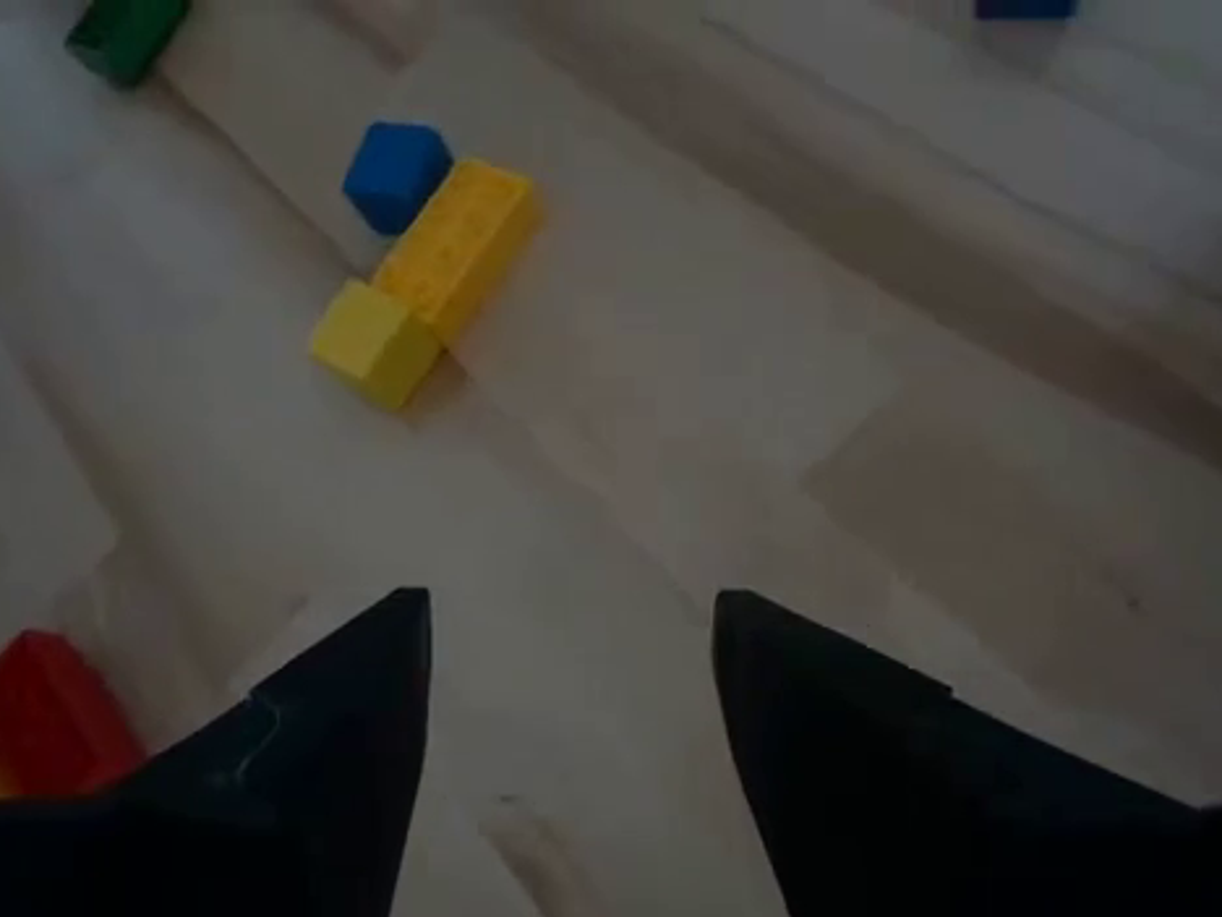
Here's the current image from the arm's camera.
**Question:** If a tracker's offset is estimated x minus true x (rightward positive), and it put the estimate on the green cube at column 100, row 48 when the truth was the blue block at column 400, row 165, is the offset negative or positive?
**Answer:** negative

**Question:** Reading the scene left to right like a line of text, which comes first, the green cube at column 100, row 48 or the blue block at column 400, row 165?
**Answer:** the green cube

